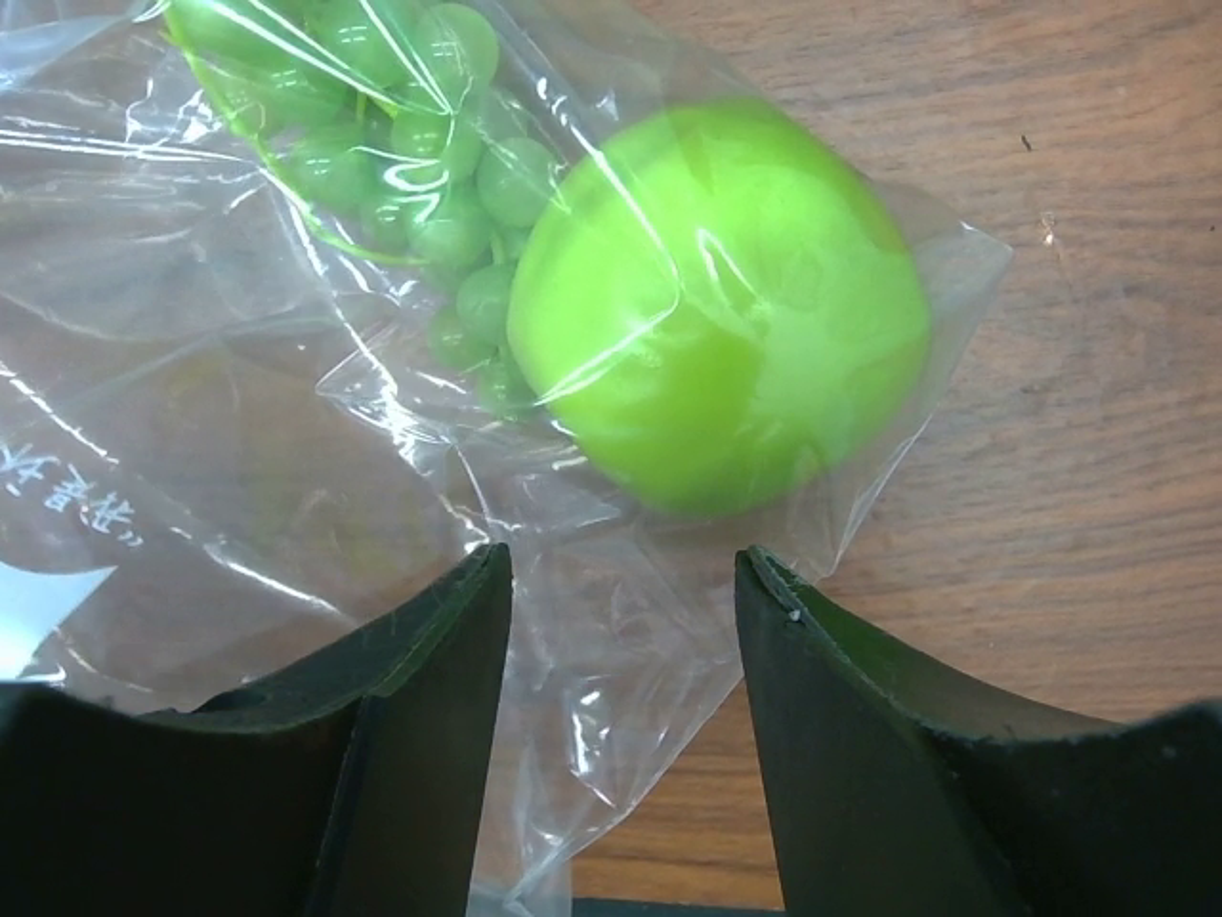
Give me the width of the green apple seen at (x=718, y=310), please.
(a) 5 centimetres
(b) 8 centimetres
(b) 8 centimetres
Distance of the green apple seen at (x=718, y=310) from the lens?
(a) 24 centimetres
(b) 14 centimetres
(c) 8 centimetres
(b) 14 centimetres
